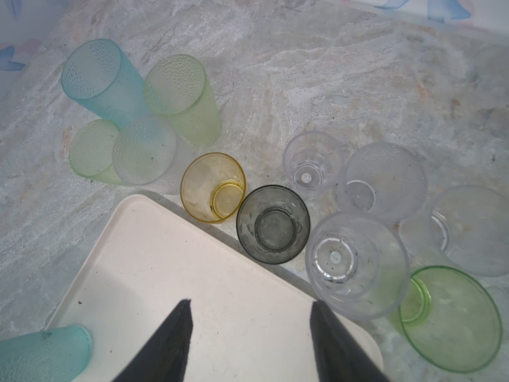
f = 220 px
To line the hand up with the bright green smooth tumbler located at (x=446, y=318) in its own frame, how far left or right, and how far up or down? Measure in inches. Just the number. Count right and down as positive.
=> [7.7, 4.6]
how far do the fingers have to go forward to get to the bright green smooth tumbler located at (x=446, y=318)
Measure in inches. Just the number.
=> 2.9
